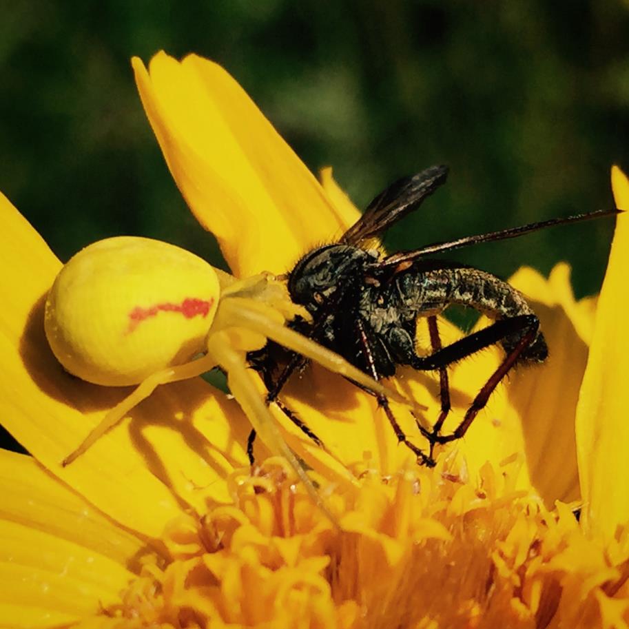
The difference in camera distance, pixel [171, 198] minus pixel [201, 167], is 2.9 cm.
As far as I can tell, the yellow crab spider at [171, 327] is 7.5 cm from the camera.
Looking at pixel [32, 165] and pixel [455, 471], what sits nearer the lens is pixel [455, 471].
